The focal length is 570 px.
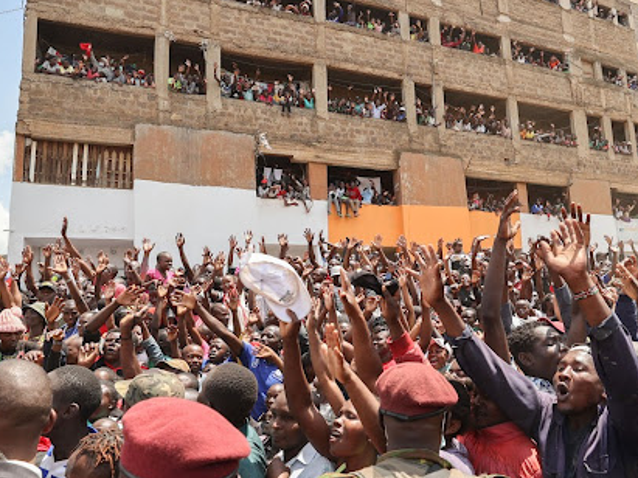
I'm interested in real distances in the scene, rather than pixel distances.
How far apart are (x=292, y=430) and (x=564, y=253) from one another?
1720 mm

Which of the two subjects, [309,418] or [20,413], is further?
[309,418]

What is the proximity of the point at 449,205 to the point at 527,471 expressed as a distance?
61.3ft

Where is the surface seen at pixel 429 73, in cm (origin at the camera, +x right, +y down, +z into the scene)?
(422, -621, 2192)

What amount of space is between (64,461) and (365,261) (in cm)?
986

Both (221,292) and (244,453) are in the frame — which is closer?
(244,453)

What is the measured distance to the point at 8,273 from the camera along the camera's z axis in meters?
7.35

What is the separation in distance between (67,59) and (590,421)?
18821 mm

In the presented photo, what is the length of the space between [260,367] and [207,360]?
1.14 m

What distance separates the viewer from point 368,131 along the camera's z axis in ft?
67.1

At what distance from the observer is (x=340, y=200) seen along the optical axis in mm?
19223

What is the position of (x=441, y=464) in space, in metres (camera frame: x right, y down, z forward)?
(0.42, 0.77, 1.88)

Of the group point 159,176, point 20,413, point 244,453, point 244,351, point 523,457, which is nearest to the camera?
point 244,453

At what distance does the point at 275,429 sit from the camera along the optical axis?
125 inches

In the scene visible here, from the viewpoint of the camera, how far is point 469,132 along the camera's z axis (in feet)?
72.7

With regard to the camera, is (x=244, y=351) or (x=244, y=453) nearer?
(x=244, y=453)

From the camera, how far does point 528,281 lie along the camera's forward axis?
8997mm

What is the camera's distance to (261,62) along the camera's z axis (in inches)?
803

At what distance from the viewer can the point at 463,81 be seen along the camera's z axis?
22535 millimetres

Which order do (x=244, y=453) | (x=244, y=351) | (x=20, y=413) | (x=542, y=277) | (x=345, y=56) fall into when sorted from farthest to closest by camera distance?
(x=345, y=56)
(x=542, y=277)
(x=244, y=351)
(x=20, y=413)
(x=244, y=453)

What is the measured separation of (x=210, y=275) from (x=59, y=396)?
724 centimetres

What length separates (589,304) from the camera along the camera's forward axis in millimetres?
2097

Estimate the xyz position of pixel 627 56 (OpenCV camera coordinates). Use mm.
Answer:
(14586, -8579, 26487)
